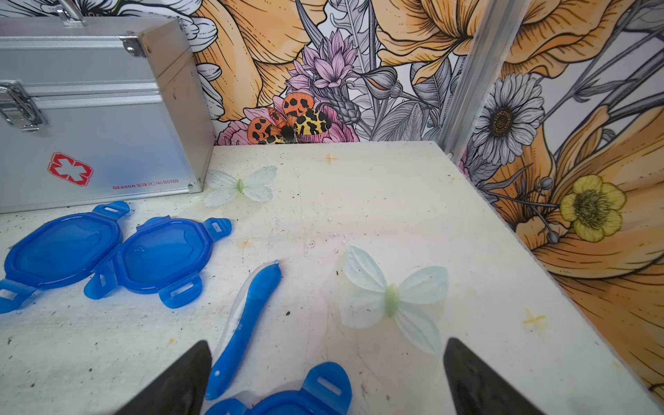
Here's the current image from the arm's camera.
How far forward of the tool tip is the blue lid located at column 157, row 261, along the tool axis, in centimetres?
12.3 cm
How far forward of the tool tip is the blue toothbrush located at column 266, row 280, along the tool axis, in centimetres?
10.5 cm
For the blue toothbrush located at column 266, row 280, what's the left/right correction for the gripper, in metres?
left: 0.056 m
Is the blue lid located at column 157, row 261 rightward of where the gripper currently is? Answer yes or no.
no
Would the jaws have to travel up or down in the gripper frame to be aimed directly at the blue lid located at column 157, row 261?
down
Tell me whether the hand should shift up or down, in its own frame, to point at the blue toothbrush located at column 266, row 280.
down
